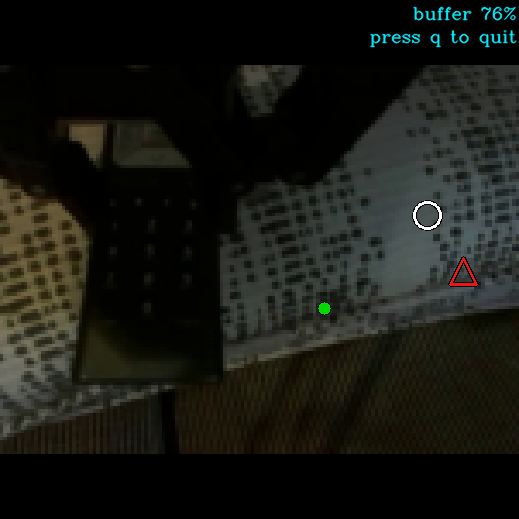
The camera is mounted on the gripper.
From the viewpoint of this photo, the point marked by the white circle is 20.6 cm away.
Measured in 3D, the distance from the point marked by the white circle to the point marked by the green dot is 6.9 cm.
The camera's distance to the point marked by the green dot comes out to 20.6 cm.
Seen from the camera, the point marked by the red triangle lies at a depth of 23.0 cm.
